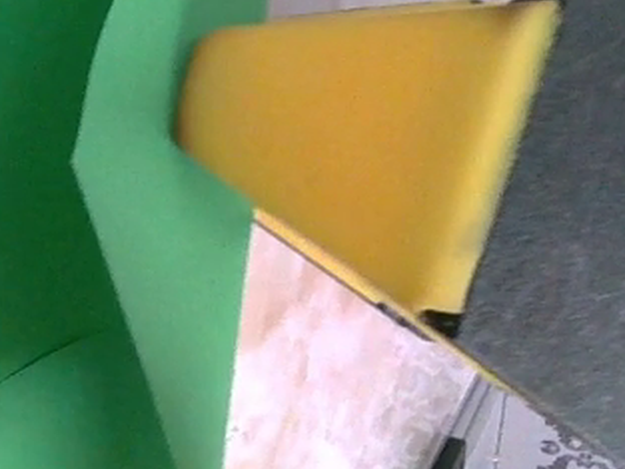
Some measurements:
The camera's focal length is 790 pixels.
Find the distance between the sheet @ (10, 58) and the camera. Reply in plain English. Close to 9.9 centimeters.
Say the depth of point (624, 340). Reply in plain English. Estimated at 9.2 centimeters.
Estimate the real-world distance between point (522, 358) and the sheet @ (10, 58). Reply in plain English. roughly 7.3 centimeters
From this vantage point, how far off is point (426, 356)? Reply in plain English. 37.6 centimeters, roughly.
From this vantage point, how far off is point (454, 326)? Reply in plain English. It's 8.6 centimeters away.
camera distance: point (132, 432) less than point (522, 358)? Nope.
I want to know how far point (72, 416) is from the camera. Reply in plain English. About 11.9 centimeters.
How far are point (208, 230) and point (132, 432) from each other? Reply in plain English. About 4.0 centimeters apart.
